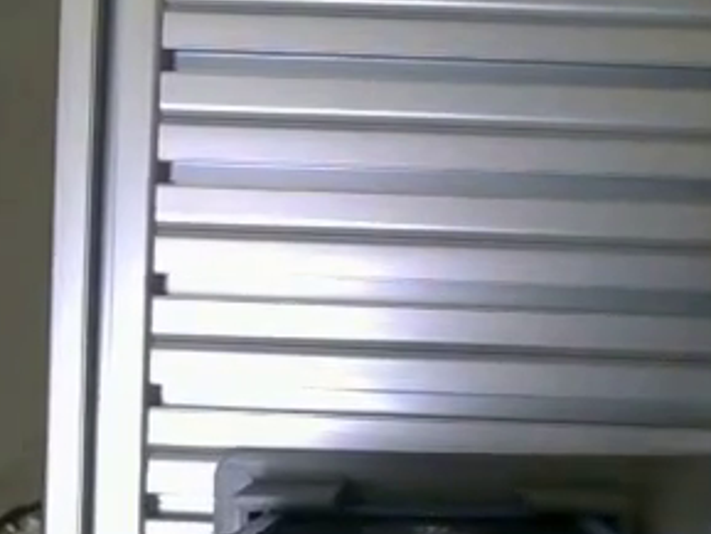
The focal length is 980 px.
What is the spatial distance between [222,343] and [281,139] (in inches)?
3.01

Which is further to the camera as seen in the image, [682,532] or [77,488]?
[77,488]

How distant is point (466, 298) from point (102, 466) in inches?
5.72

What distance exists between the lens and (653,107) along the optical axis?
350 millimetres

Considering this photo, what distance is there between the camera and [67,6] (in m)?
0.371

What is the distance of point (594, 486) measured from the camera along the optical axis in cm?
33.7

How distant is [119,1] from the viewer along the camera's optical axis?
37.2 cm

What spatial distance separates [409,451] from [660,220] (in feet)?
0.399

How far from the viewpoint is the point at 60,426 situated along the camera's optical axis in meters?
0.356

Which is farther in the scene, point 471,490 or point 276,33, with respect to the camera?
point 276,33

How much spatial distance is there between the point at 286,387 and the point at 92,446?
75mm

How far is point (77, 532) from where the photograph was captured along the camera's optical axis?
351 mm

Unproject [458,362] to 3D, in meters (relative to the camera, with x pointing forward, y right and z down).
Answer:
(0.347, 0.037, 0.035)

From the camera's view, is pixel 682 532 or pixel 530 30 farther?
pixel 530 30

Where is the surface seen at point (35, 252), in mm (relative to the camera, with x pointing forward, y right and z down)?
(1198, -381, -15)

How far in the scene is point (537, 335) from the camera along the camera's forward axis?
0.345m

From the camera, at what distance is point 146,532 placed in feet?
1.155

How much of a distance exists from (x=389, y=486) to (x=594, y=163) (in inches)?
5.36

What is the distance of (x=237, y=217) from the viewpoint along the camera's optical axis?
0.359 m

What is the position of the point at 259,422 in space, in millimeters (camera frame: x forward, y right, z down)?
(350, -34, 56)
